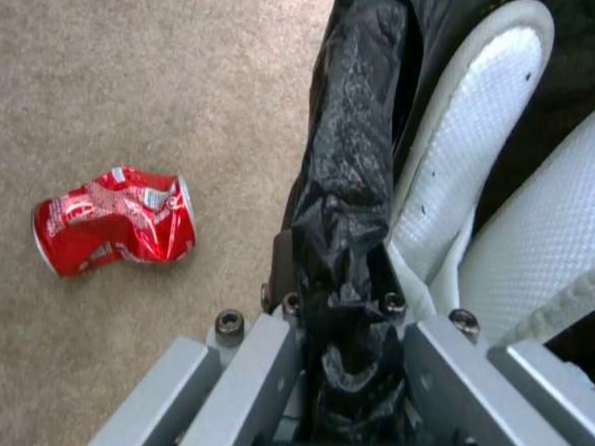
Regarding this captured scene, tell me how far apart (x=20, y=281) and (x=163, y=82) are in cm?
21.3

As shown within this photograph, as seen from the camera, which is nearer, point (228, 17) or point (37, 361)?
point (37, 361)

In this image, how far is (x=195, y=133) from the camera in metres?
0.380

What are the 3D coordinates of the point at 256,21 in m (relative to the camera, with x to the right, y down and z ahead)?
(-0.055, -0.202, 0.444)

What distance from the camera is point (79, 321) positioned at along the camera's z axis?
30.1cm

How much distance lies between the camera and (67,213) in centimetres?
26.8

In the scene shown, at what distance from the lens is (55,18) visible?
390mm

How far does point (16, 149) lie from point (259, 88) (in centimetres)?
26.5

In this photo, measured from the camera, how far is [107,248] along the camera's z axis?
0.303 meters

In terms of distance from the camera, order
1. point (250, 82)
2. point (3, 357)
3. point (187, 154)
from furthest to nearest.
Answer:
point (250, 82), point (187, 154), point (3, 357)

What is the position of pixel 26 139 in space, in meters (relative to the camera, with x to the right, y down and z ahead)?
(-0.284, -0.066, 0.340)

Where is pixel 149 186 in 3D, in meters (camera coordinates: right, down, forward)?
(-0.141, -0.026, 0.314)

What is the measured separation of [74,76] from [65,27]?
2.24 inches

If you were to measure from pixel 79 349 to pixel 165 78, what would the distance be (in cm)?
24.1

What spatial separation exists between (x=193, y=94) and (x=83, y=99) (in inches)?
4.72

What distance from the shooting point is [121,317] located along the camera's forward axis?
1.014 ft

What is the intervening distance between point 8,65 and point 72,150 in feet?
0.365

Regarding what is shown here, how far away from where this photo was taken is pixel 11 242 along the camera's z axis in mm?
309

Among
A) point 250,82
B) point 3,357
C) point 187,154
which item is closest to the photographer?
point 3,357

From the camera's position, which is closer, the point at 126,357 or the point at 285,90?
the point at 126,357

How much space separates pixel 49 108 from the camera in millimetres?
355

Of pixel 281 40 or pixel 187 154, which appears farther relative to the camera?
pixel 281 40

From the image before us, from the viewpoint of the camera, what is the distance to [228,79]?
16.12 inches
